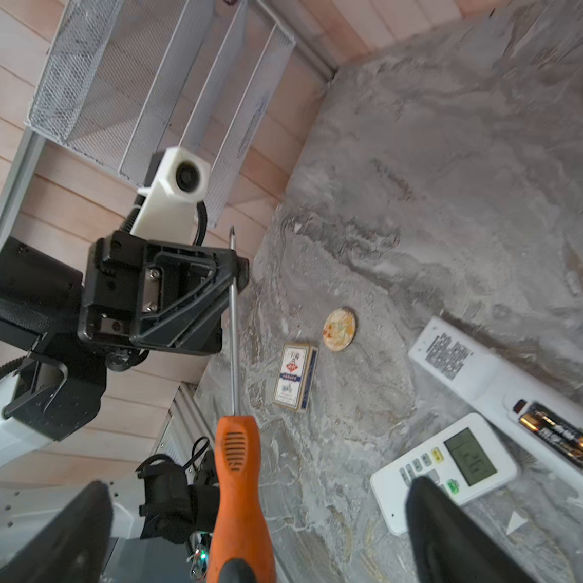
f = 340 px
Q: Which way across the photo must the white remote control at pixel (483, 373) be dragged so that it reaches the orange-handled screwdriver at pixel (238, 469)? Answer right or left.
A: Left
Q: Destination is the white remote control at pixel (483, 373). Moving the orange-handled screwdriver at pixel (238, 469) there: closer to the camera or farther from the camera?
A: Farther
Q: To put the white remote control at pixel (483, 373) at the orange-handled screwdriver at pixel (238, 469), which way in the frame must it move? Answer with up or down.
A: Down
